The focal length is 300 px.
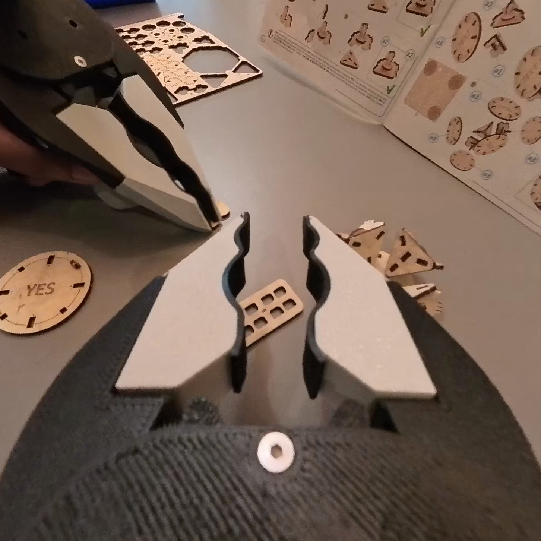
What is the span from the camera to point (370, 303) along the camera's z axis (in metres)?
0.085

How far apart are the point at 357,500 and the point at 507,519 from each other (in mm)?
21

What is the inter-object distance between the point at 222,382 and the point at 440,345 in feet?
0.173

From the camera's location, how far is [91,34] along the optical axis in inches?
6.15

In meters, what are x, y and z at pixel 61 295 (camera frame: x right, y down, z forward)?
(-0.122, 0.014, 0.182)

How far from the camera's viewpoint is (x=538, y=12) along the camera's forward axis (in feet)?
0.586

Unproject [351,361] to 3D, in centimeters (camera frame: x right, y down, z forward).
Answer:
(1.9, 2.0, 7.0)

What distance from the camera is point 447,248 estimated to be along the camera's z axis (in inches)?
8.33

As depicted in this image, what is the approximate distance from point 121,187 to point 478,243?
24.2cm

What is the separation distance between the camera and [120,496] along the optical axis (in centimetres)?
4.9

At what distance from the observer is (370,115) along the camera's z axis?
28.0 cm

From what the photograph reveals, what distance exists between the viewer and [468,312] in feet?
0.618

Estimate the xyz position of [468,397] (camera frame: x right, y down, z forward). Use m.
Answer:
(0.041, 0.026, 0.063)

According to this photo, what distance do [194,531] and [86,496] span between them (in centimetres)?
1.7

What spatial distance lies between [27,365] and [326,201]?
210 millimetres

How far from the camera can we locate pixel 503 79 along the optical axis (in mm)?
203

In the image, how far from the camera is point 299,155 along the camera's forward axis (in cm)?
25.4

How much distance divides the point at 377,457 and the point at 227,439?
25 millimetres
